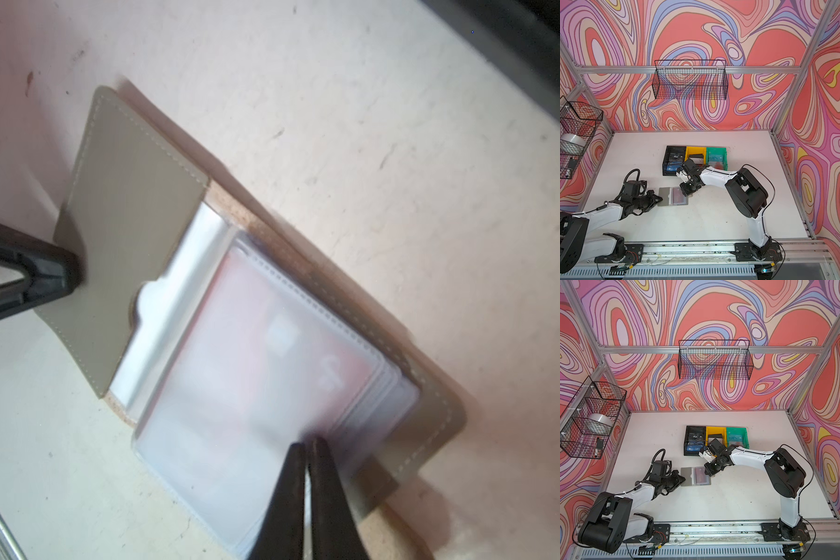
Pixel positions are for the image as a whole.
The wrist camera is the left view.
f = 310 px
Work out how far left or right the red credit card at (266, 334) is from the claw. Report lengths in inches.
Left 0.5 inches.

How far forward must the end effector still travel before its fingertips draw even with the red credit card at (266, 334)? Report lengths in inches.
0.6 inches.

